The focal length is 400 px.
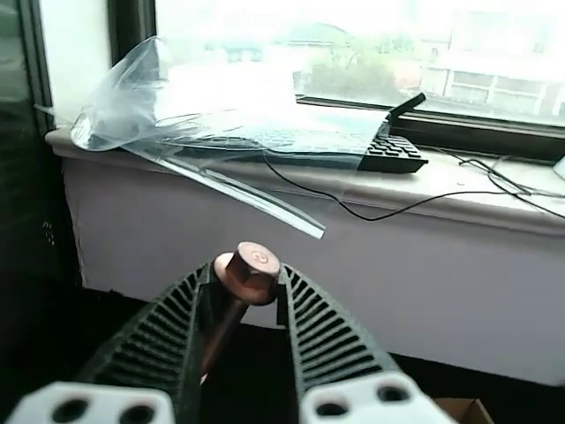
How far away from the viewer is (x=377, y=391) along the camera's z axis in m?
0.08

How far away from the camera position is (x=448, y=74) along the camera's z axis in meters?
0.76

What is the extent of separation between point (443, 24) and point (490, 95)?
0.16m

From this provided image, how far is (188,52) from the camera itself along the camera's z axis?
0.81 metres

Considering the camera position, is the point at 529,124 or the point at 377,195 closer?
the point at 377,195

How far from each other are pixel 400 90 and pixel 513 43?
0.677 feet

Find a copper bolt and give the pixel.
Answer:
[249, 268]

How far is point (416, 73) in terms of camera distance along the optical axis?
765 mm

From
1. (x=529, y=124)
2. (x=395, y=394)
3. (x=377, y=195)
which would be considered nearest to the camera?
(x=395, y=394)

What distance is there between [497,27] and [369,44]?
0.22 m

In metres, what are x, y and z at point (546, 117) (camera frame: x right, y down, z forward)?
(0.512, -0.166, 0.761)

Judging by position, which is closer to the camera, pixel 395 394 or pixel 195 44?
pixel 395 394

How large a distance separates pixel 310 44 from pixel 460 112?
0.32 metres

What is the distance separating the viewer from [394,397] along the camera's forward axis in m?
0.08

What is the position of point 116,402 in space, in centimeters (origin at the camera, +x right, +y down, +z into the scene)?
(-2.7, 3.4, 7.0)

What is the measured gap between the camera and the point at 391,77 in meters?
0.77

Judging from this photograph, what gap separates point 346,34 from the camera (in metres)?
0.76

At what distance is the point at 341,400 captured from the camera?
73 millimetres
